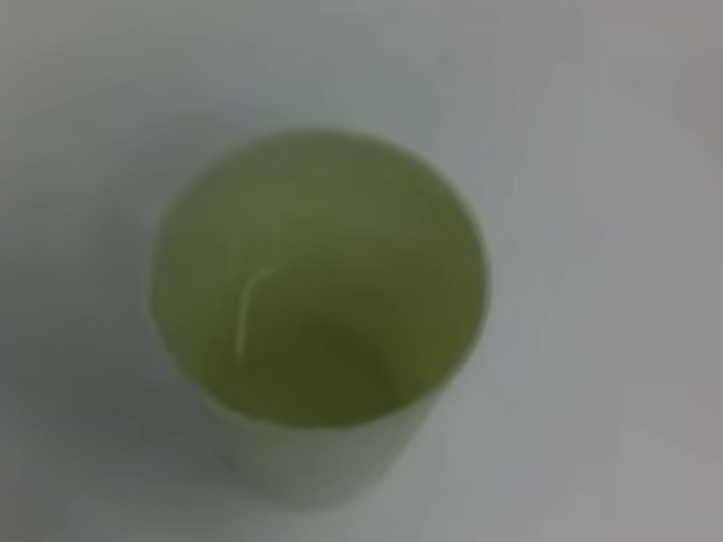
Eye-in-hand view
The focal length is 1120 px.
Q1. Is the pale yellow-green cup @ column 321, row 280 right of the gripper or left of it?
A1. Going by the photo, right.

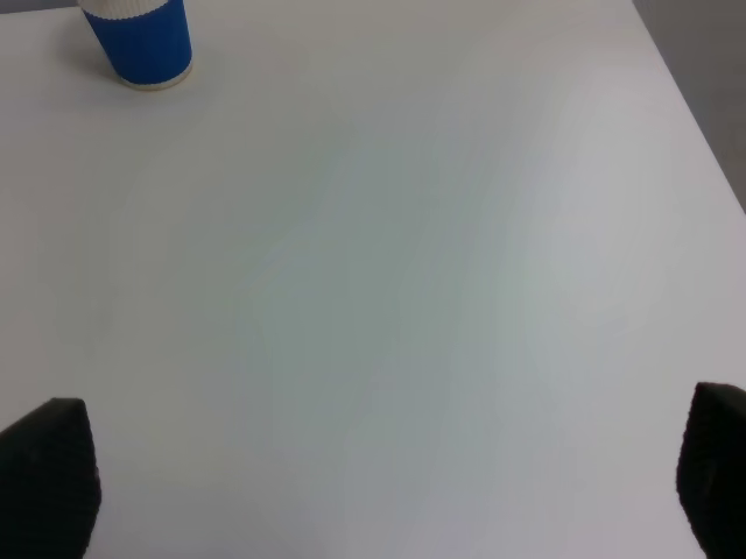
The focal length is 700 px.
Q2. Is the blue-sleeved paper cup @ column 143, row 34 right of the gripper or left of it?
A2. Going by the photo, left.

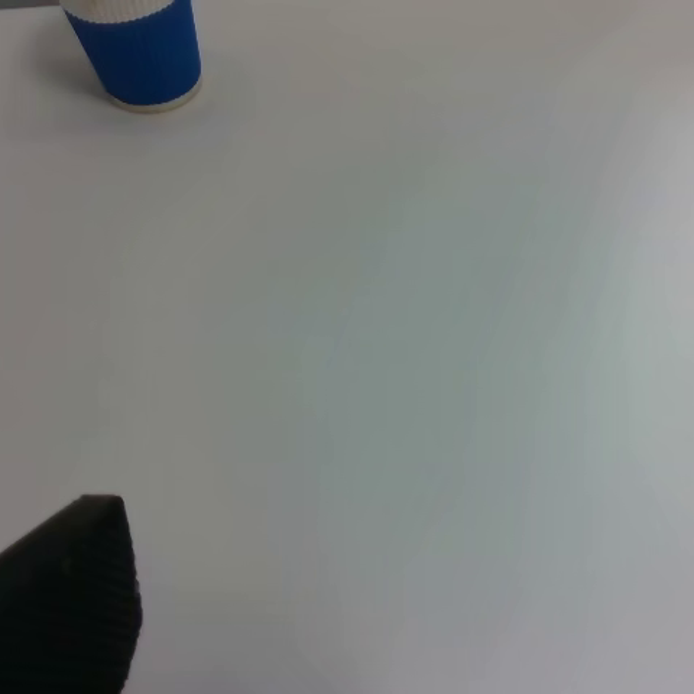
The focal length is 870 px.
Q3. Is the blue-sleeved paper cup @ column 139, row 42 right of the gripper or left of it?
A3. Going by the photo, left.

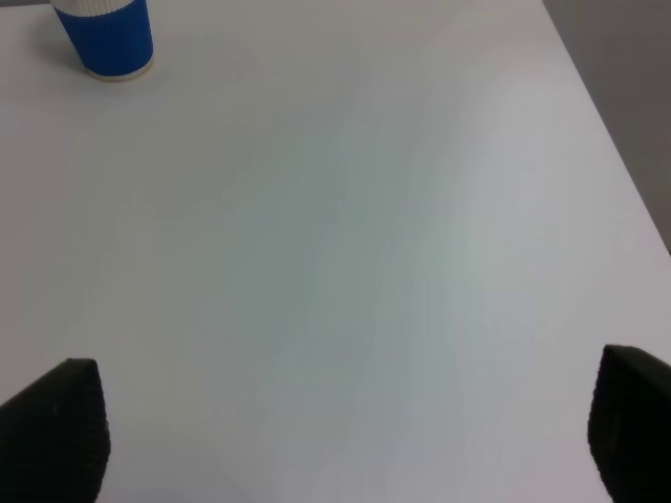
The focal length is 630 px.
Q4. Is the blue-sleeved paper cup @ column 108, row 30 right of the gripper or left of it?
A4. Going by the photo, left.

